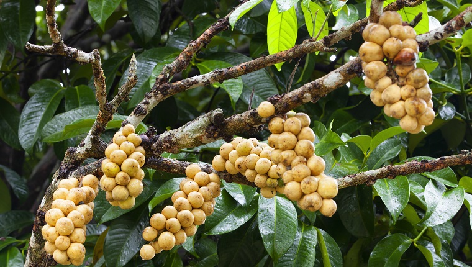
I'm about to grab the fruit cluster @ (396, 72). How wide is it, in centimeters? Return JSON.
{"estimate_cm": 8.8}
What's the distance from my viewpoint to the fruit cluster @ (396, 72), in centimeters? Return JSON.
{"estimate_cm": 115.5}
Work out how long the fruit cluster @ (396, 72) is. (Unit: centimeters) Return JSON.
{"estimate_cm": 18.0}
